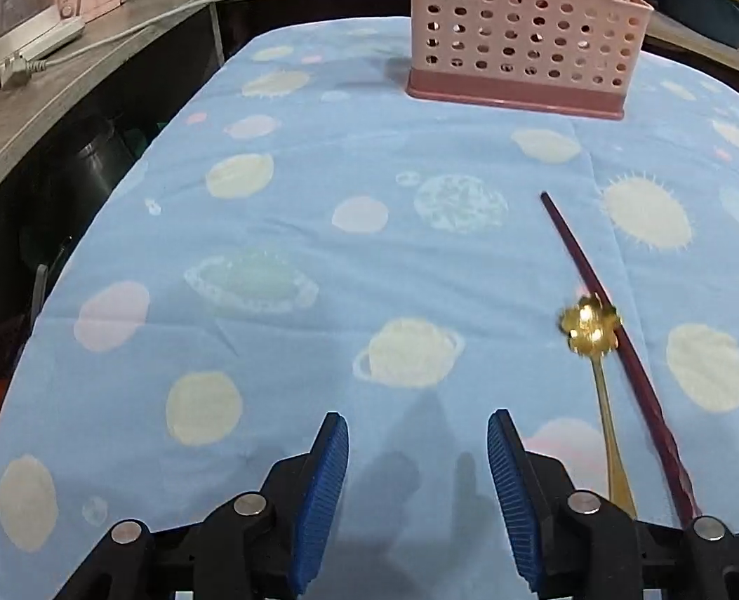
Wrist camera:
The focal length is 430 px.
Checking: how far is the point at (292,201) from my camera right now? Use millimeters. 239 millimeters
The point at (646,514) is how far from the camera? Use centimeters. 12.4 centimeters
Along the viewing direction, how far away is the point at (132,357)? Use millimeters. 182 millimeters
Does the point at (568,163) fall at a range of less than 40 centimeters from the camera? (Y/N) Y
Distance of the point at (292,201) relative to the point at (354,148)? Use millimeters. 61 millimeters
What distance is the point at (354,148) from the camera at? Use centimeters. 26.7 centimeters
